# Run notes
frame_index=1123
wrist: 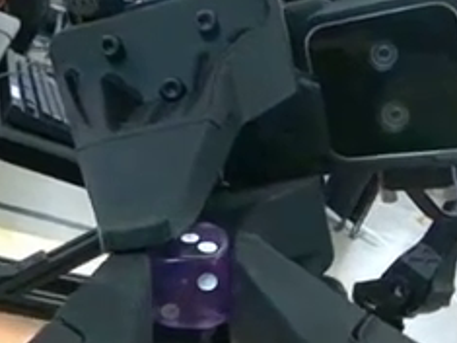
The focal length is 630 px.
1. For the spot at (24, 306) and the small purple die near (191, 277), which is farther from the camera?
I think the spot at (24, 306).
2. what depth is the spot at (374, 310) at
Looks like 777mm.
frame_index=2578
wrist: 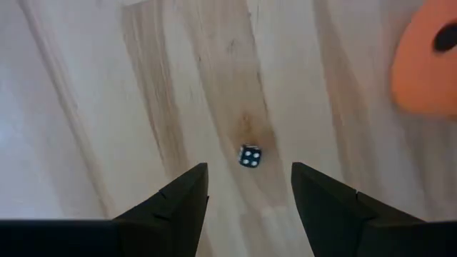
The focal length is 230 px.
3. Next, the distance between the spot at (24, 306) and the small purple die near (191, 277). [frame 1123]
Roughly 540mm in a straight line.
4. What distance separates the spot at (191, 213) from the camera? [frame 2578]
Estimated at 74mm.
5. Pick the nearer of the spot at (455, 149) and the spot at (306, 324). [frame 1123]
The spot at (306, 324) sits closer.
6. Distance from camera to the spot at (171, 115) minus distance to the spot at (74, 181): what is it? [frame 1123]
My estimate is -814mm.
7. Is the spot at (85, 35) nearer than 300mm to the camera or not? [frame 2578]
Yep
